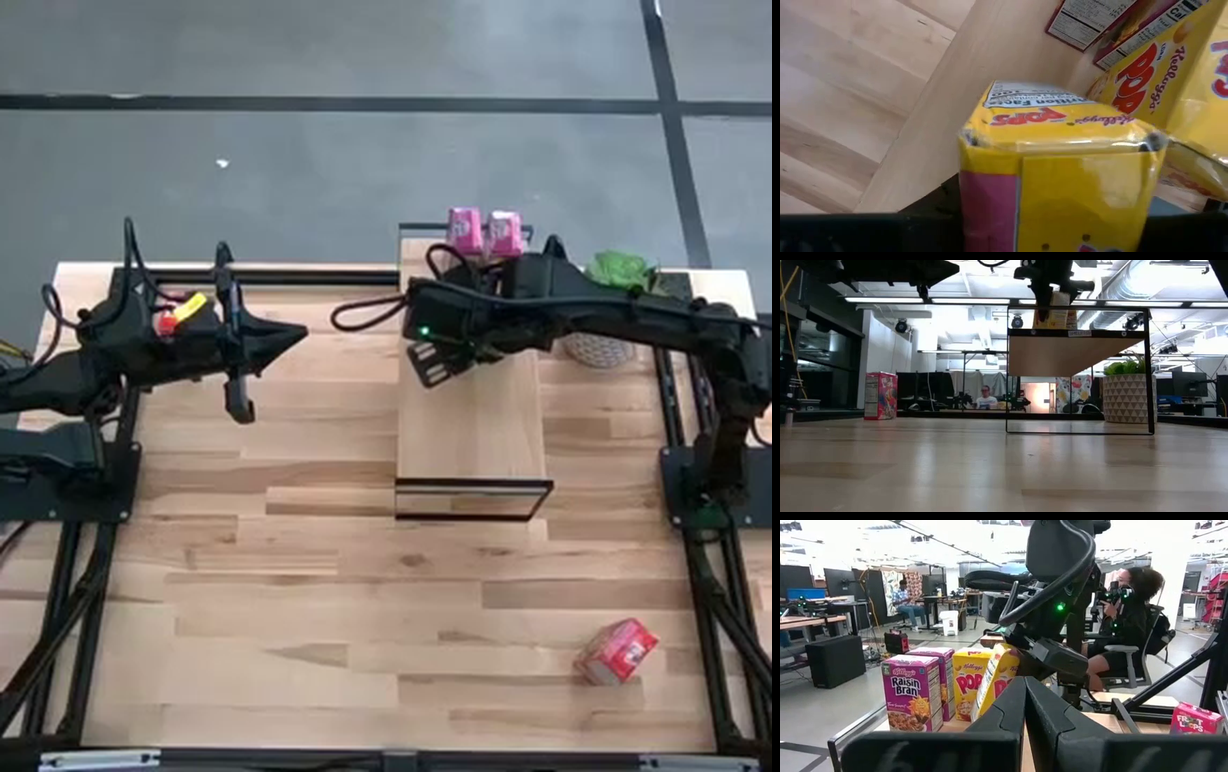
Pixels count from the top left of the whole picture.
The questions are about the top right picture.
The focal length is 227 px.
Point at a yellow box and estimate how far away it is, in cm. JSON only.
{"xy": [1060, 174], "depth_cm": 5.0}
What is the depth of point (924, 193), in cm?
18.1
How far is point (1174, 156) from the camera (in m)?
0.074
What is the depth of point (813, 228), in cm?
3.4
